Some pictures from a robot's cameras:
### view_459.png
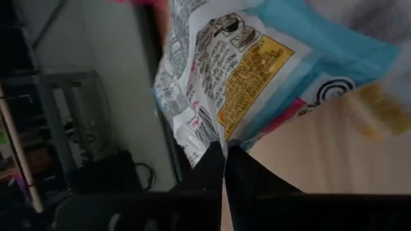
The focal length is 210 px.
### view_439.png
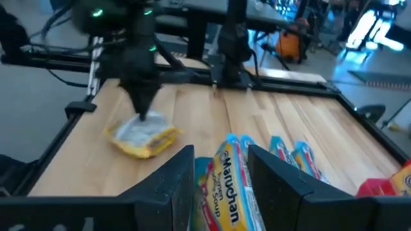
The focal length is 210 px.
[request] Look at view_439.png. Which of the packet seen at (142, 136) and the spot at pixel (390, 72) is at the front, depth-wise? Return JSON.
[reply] {"answer": "packet seen at (142, 136)"}
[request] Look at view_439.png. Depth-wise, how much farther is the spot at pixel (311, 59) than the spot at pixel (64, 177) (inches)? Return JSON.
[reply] {"answer_in": 120.3}
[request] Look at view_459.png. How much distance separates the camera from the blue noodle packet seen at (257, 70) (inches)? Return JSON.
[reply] {"answer_in": 3.3}
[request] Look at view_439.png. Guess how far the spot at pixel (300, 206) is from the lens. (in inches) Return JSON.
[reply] {"answer_in": 2.4}
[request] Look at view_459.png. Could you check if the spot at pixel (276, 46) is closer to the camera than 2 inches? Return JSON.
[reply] {"answer": false}
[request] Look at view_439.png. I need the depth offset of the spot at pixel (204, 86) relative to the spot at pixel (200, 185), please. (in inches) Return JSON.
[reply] {"answer_in": 13.3}
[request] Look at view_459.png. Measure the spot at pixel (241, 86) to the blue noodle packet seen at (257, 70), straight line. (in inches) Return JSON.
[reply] {"answer_in": 0.4}
